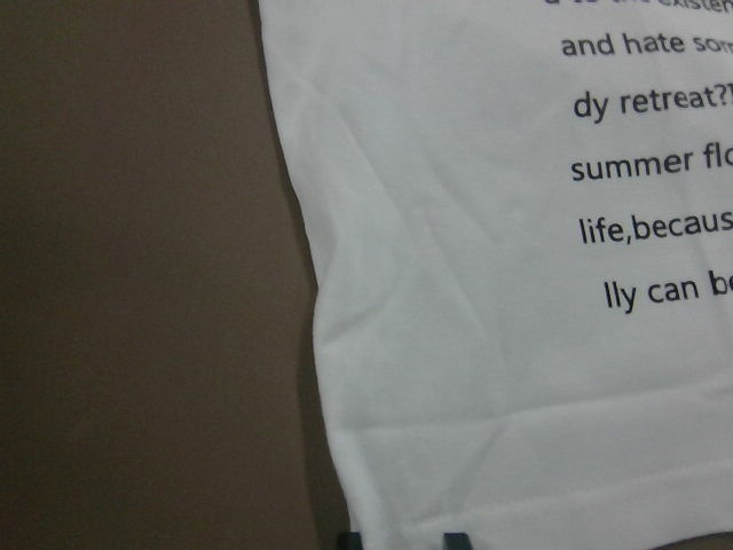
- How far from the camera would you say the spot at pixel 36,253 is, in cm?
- About 15.8 centimetres
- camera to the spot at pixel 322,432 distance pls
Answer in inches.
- About 6.3 inches
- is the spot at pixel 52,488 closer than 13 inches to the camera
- Yes
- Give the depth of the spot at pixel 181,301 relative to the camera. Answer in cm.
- About 16.1 centimetres
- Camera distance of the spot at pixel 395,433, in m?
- About 0.161 metres
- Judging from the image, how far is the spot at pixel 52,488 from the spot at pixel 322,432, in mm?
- About 76 millimetres
